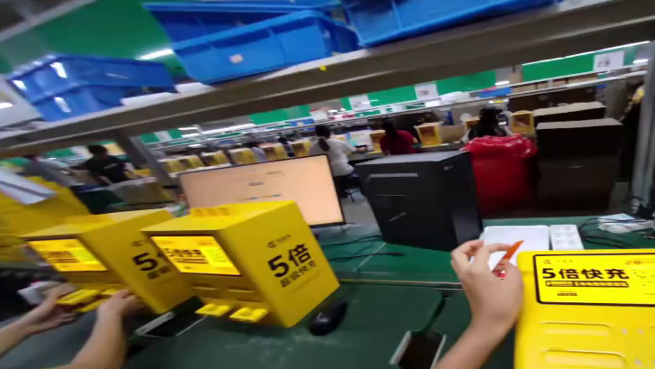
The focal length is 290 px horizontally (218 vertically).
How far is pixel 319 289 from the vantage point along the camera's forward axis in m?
0.740

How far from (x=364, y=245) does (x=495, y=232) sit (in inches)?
17.46

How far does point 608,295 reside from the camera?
22.9 centimetres

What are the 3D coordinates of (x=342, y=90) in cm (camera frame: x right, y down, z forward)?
(6.8, -47.5, 125.1)

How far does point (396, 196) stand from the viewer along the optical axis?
826 mm

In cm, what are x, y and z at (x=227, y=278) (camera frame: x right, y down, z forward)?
(-18.9, 26.0, 70.1)

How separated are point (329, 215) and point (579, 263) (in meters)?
0.829

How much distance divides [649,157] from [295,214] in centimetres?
95.7

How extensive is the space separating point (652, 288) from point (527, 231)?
576 mm

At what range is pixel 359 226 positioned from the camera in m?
1.252

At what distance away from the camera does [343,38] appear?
725 mm

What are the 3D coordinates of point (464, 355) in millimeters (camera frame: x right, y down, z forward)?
(119, 219, 232)

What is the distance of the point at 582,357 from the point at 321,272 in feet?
2.053

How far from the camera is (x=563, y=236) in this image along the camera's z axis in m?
0.613

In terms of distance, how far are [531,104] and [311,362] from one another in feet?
13.842

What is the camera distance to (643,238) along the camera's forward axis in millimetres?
497

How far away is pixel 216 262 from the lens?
2.268 ft

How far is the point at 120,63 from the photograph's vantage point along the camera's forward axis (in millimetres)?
1269
